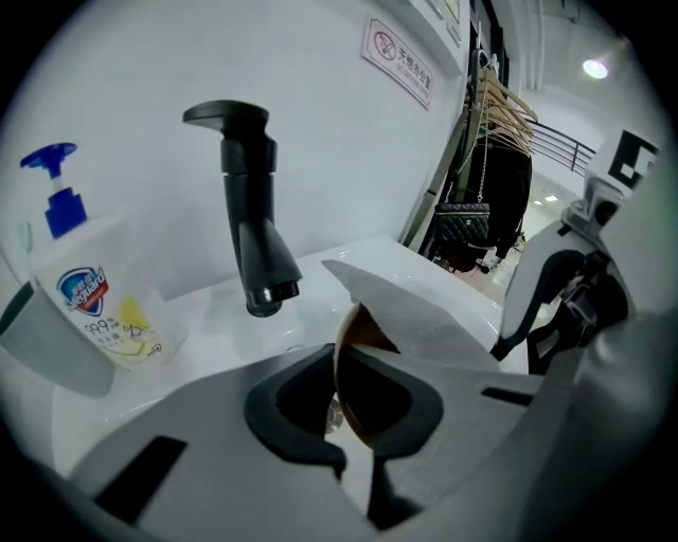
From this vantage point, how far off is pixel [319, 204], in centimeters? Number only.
27.2
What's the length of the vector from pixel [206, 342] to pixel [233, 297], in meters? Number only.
0.067
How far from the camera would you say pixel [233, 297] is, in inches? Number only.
7.4
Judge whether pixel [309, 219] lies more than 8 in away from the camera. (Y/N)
Y
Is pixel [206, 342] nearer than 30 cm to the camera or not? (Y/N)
Y
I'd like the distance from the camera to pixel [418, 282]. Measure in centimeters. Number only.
30.0
